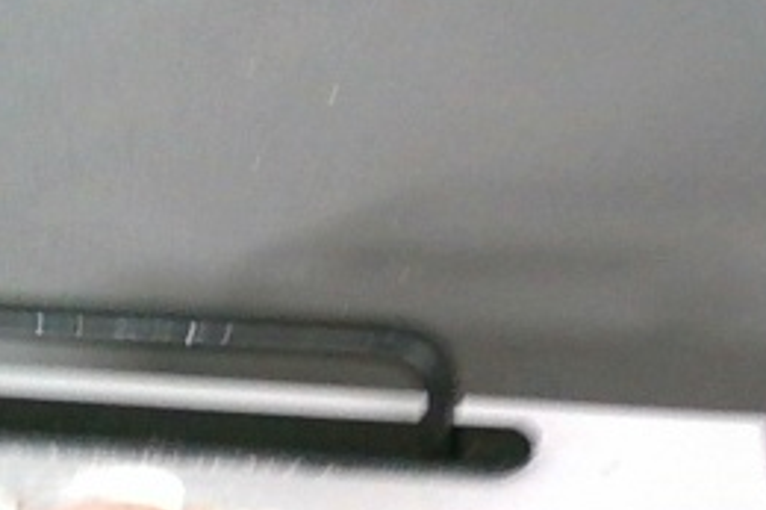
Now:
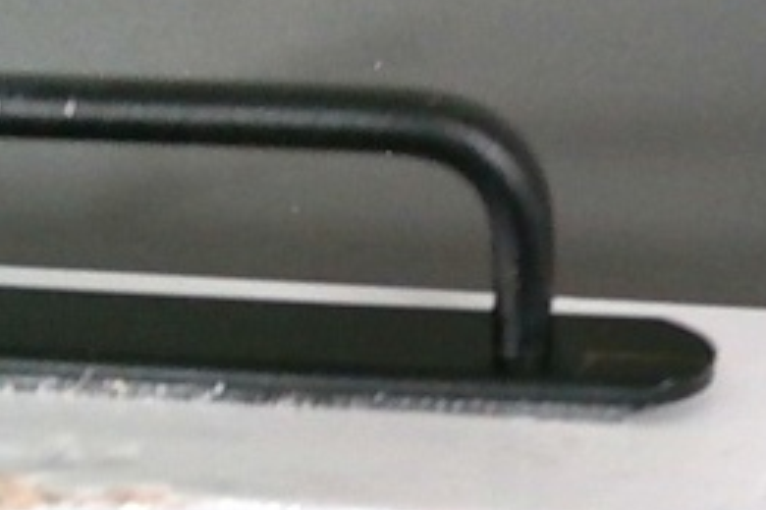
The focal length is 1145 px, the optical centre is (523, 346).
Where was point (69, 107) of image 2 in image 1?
[227, 333]
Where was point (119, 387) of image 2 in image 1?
[252, 460]
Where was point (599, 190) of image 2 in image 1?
[540, 297]
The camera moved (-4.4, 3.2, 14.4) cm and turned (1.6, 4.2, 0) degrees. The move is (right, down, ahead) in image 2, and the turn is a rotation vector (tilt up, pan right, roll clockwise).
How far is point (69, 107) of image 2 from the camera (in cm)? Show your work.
Match in image 1: (227, 333)
Lens distortion: small
Without the rotation = (227, 333) rotated by (-1.6, -4.2, 0) degrees = (136, 365)
Shift in y = 365 - 107 = 258 px
Pixels from centre = 365 - 346 = 19 px
Depth = (focal length × move down - pixels from centre × move ahead) / shift = (1145 × 3.2 - 19 × 14.4) / 258 = (3664 - 273.6) / 258 = 3390.4 / 258 = 13.1 cm
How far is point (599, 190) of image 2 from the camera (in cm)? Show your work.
Match in image 1: (540, 297)
Lens distortion: small
Without the rotation = (540, 297) rotated by (-1.6, -4.2, 0) degrees = (456, 329)
Shift in x = 456 - 599 = -143 px
Pixels from centre = 456 - 523 = -67 px
Depth = (focal length × move right - pixels from centre × move ahead) / shift = (1145 × (-4.4) - (-67) × 14.4) / (-143) = (-5038 - (-964.8)) / (-143) = -4073.2 / (-143) = 28.5 cm
